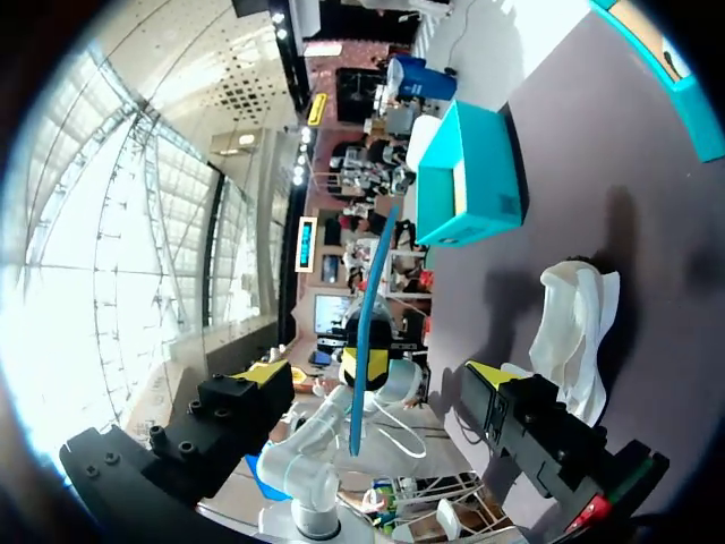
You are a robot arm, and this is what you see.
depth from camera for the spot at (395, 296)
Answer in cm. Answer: Depth: 271.6 centimetres.
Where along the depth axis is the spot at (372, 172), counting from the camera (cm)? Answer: Depth: 454.0 centimetres.
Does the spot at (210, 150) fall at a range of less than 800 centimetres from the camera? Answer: yes
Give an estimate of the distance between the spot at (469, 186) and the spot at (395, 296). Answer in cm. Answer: That's roughly 233.6 centimetres.
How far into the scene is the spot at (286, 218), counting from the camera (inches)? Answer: 275.1 inches, roughly.
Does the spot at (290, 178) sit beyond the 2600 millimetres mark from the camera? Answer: yes
